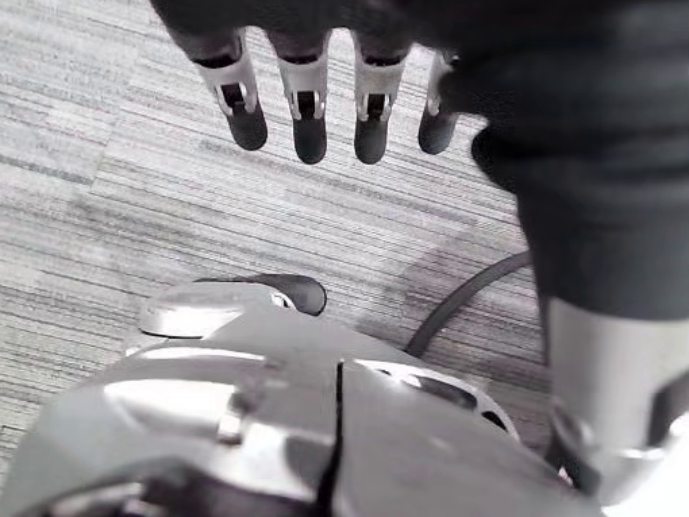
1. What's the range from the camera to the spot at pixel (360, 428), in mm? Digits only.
100
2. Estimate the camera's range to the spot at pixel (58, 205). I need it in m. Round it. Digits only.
0.56
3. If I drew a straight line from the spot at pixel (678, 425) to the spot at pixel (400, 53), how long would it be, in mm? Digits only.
123
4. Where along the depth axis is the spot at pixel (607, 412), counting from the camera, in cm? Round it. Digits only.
7
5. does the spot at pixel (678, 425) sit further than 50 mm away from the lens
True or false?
True.
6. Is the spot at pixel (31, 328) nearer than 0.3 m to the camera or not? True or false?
False.
